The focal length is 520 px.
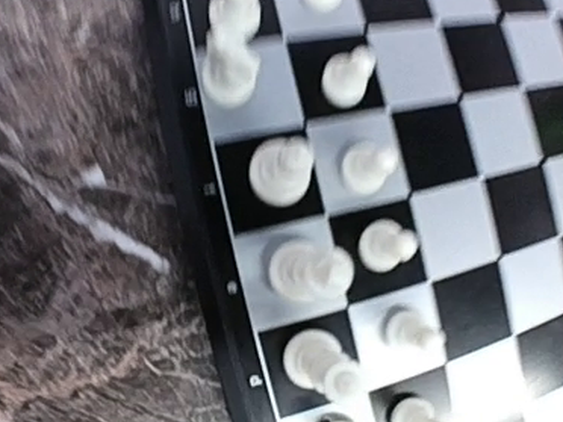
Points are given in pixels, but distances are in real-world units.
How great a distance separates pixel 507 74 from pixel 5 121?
0.20 metres

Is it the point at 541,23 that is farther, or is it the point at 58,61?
the point at 541,23

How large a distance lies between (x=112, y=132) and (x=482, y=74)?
0.468 ft

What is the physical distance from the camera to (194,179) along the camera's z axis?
16.6 cm

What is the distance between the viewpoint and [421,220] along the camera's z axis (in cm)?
18.0

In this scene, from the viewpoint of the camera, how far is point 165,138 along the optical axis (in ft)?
0.55

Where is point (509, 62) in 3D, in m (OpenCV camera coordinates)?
(0.094, -0.060, 0.193)

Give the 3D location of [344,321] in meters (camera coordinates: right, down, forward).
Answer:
(0.021, 0.037, 0.171)

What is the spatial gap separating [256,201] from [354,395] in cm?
7.2

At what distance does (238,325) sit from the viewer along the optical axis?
16.5cm

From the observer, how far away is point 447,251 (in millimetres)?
181

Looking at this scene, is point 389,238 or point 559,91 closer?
point 389,238

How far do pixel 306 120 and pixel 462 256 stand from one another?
2.96 inches

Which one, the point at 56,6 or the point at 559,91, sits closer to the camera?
the point at 56,6

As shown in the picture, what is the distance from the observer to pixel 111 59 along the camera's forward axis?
17.9 centimetres

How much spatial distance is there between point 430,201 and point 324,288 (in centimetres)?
5.0

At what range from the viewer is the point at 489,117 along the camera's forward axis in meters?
0.19

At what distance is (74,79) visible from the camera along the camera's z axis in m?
0.18

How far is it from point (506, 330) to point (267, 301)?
0.09 meters

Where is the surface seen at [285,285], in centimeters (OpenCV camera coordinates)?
(0.1, 2.4, 16.6)

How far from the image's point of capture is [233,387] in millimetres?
166
